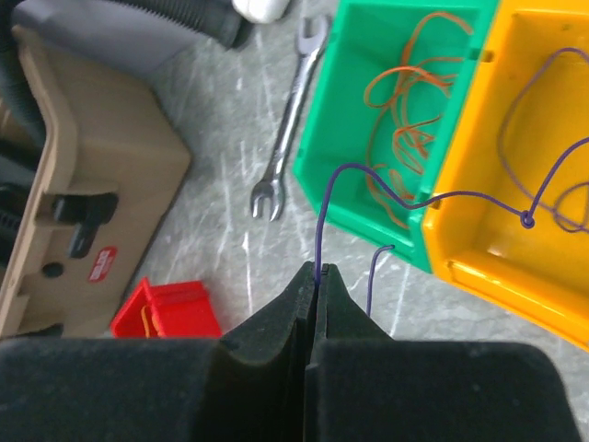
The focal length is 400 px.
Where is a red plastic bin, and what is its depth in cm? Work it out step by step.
Position in the image: (167, 310)
Endpoints: (121, 308), (211, 308)
Apparent size = 211 − 121 = 90 px
Real size ≈ 11.0 cm
Depth = focal length × real size / apparent size = 400 × 11.0 / 90 = 48.9 cm
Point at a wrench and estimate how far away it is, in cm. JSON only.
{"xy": [310, 43], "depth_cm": 40.9}
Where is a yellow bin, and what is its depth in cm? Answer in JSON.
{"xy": [582, 283], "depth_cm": 26.0}
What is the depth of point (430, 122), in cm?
31.8
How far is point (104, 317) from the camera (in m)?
0.666
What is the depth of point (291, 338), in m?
0.076
